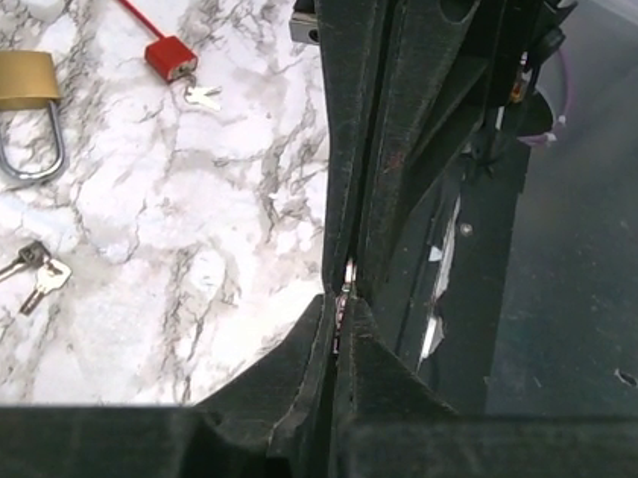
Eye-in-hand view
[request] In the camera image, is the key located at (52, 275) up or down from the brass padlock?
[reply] down
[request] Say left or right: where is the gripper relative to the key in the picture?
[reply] right
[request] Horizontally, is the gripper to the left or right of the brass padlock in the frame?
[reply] right
